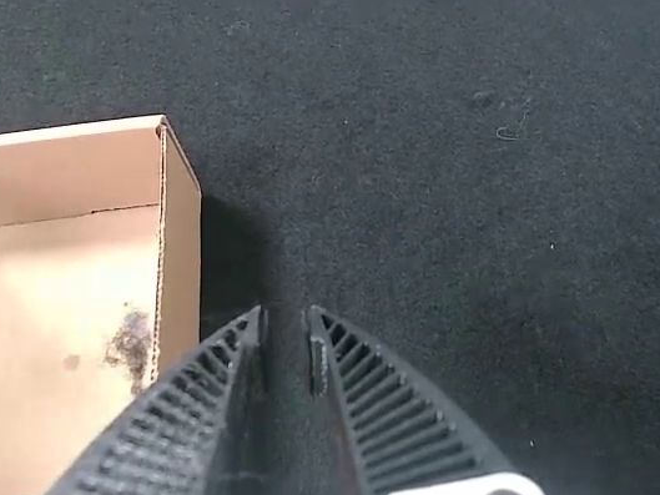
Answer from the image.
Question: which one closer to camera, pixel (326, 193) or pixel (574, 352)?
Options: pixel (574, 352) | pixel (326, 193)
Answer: pixel (574, 352)

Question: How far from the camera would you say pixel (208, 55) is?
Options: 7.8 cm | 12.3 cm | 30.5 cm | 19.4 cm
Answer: 30.5 cm

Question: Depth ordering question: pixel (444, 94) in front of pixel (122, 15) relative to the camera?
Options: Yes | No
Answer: Yes

